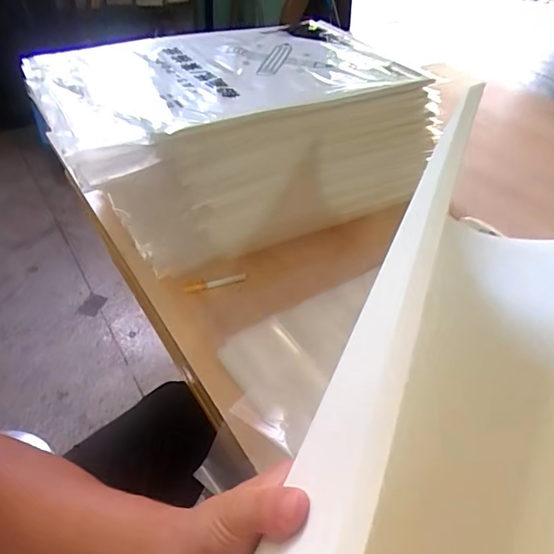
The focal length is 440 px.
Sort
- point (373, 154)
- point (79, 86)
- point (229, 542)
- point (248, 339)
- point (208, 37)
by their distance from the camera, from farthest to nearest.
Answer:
point (208, 37) → point (373, 154) → point (79, 86) → point (248, 339) → point (229, 542)

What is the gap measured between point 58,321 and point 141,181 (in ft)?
4.012

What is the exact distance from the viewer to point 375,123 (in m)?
0.608

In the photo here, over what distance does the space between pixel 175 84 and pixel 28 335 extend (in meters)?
1.229

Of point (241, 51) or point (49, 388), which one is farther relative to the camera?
point (49, 388)

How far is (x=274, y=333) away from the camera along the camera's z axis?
0.503 metres

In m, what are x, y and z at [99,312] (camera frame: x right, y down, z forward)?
(-0.617, 0.125, 1.540)

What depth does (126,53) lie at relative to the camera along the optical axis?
0.644 m

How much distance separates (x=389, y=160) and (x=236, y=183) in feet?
0.866

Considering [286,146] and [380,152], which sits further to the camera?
[380,152]

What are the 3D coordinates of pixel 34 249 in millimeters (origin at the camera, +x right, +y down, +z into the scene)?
(-952, -109, 1742)

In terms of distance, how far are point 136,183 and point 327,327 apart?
0.917 ft

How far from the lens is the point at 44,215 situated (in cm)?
185.1

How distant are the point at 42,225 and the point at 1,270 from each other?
26.3 centimetres

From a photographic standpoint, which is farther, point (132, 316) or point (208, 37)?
point (132, 316)

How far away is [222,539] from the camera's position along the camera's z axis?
234mm

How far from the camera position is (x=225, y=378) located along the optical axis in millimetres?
484

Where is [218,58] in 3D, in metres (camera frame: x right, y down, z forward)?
(-0.084, -0.312, 0.631)

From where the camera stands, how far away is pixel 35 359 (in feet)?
4.633

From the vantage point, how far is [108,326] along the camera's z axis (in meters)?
1.500

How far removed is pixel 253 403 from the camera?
0.458 m

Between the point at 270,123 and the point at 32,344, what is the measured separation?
130.0 centimetres

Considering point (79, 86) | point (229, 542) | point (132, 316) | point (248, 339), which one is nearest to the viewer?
point (229, 542)
